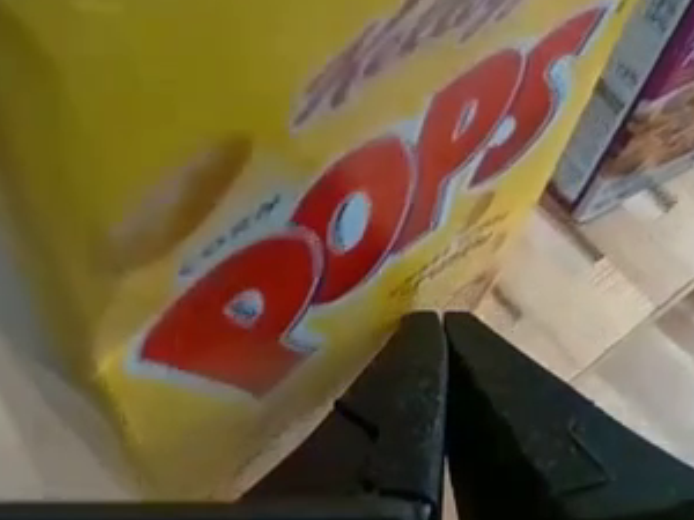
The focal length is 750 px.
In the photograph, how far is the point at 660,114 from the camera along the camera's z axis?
14.4cm

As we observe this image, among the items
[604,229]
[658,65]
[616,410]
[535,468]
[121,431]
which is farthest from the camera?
[616,410]

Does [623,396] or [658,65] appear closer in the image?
[658,65]

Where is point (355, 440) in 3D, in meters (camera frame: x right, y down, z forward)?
(0.001, 0.016, 0.068)

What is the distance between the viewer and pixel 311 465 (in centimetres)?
6.4

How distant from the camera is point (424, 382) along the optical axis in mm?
81

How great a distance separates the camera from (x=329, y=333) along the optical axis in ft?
0.32

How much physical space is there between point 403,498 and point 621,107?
0.11 metres

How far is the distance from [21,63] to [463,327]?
2.71 inches

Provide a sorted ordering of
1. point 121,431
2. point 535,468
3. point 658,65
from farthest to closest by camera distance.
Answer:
point 658,65 → point 121,431 → point 535,468

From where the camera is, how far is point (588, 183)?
0.533 ft

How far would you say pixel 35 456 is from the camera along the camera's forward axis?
13.6 cm

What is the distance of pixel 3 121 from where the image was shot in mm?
45

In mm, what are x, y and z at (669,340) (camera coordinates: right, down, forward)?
(155, 39, 354)

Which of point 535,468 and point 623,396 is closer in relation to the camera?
point 535,468

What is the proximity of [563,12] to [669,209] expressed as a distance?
118 mm

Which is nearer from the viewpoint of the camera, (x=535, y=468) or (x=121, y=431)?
(x=535, y=468)

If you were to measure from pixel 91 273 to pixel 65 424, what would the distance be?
0.09 metres

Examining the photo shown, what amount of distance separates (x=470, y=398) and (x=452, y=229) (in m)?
0.03

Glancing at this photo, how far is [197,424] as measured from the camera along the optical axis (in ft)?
0.30

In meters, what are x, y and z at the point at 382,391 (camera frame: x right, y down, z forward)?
(0.004, 0.013, 0.078)

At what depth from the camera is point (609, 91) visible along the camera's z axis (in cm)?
14.5

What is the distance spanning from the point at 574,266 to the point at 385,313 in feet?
0.25
